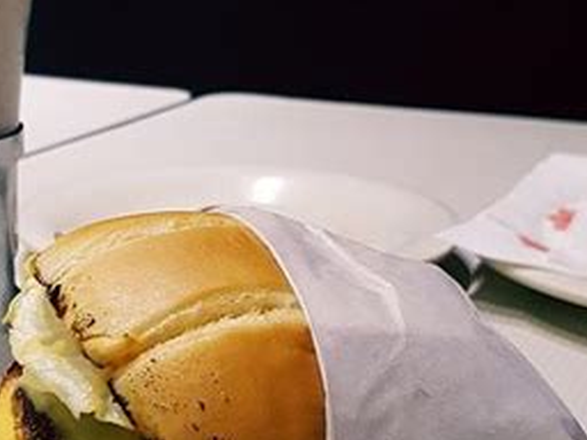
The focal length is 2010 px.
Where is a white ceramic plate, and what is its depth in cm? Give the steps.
Location: (244, 186)
Edges: (24, 195), (450, 214)
Apparent span = sqrt((450 - 24)^2 + (214 - 195)^2) = 426 px
True span: about 17.3 cm
Depth = focal length * true span / apparent span = 2010 * 17.3 / 426 = 81.6 cm
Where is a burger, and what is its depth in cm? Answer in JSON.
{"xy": [161, 431], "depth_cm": 45.8}
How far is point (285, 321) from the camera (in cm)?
47.2
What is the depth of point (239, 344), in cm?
46.4
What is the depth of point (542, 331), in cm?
70.5
